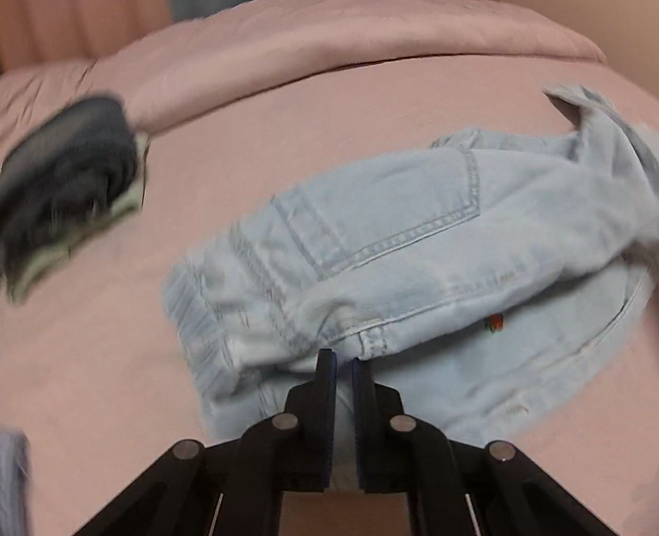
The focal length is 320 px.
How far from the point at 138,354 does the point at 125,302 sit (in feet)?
0.159

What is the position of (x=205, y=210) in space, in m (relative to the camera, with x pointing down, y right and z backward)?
(-0.051, -0.111, -0.270)

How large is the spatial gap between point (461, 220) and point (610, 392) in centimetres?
16.8

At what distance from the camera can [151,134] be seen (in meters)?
0.381

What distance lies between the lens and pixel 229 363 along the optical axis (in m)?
0.141

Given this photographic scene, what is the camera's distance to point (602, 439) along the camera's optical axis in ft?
0.429

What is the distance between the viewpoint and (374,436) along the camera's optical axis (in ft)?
0.245

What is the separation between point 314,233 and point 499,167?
129mm

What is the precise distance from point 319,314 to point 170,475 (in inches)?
3.66

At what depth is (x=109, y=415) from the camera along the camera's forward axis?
15.3 centimetres

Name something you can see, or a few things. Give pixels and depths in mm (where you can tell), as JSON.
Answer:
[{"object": "folded dark denim garment", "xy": [66, 174]}, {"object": "rolled pink duvet", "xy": [347, 38], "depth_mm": 409}]

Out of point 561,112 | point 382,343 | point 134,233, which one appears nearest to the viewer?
point 382,343

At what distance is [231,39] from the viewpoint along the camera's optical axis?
0.524 m

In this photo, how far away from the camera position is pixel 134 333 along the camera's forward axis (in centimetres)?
18.9

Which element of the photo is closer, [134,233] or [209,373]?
[209,373]

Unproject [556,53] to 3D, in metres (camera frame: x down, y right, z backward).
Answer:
(-0.539, 0.540, -0.504)

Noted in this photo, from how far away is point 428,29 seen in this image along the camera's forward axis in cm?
43.6

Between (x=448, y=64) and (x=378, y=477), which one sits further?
(x=448, y=64)
